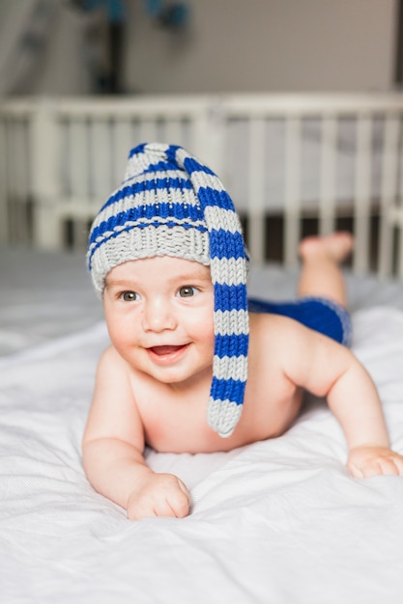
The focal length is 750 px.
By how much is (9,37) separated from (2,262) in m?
1.38

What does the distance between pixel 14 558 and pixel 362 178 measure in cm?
231

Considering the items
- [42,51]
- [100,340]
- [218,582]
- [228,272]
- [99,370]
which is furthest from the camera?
[42,51]

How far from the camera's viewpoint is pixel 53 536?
2.22 ft

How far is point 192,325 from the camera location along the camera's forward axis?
0.77 m

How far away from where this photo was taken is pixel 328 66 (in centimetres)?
366

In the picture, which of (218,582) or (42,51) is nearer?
(218,582)

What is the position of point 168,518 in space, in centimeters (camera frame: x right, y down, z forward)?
(-3, 19, 68)

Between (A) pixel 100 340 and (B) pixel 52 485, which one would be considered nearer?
(B) pixel 52 485

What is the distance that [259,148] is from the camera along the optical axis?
2.60m

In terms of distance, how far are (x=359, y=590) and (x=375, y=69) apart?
3.30 meters

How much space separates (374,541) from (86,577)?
0.24 metres

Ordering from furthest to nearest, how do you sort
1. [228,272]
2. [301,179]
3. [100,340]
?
[301,179] > [100,340] > [228,272]

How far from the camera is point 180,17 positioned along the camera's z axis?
397 cm

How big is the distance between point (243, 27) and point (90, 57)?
805mm

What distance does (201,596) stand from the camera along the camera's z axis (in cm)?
56

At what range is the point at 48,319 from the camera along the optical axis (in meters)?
1.56

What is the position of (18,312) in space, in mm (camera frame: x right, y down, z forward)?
(-390, 22, 1611)

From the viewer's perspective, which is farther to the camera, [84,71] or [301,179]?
[84,71]

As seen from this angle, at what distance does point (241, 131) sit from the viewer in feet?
8.77

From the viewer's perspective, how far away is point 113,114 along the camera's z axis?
2.79 metres

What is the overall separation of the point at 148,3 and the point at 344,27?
3.28 ft

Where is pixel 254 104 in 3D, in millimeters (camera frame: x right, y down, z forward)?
(177, -658, 2510)
